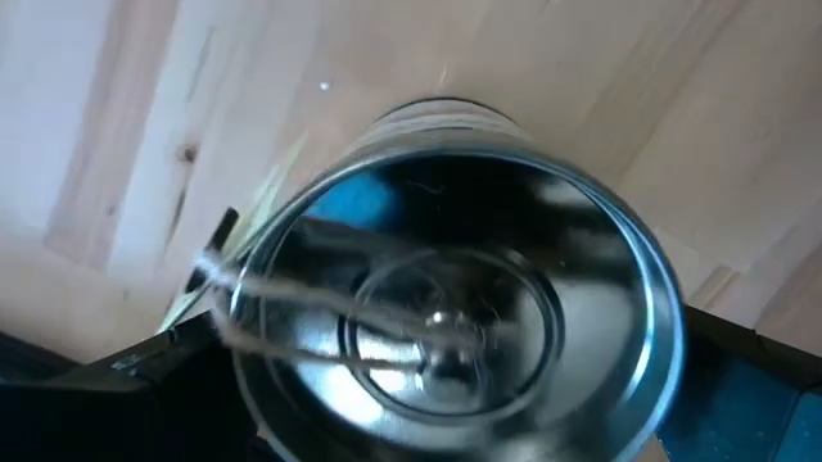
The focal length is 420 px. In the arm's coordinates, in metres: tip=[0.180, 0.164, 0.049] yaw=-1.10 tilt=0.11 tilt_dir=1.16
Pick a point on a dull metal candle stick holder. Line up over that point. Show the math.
Dull metal candle stick holder: at (450, 308)
Where the gripper would land: (452, 307)
Error right in the picture ≈ -0.001 m
Error up in the picture ≈ 0.014 m
Picture right, in the arm's axes = (cos(yaw), sin(yaw)) = (cos(-1.10), sin(-1.10)) = (0.454, -0.891)
Picture up, in the arm's axes = (-sin(yaw), cos(yaw)) = (0.891, 0.454)
Move = error right · picture right + error up · picture up = -0.001 · (0.454, -0.891) + 0.014 · (0.891, 0.454) = (0.012, 0.007) m
New position = tip + move = (0.180, 0.164) + (0.012, 0.007) = (0.192, 0.171) m
Distance to move = √(0.012² + 0.007²) = 0.014 m
Lined up before the move (within 0.02 m)? 0.014 < 0.02, so yes
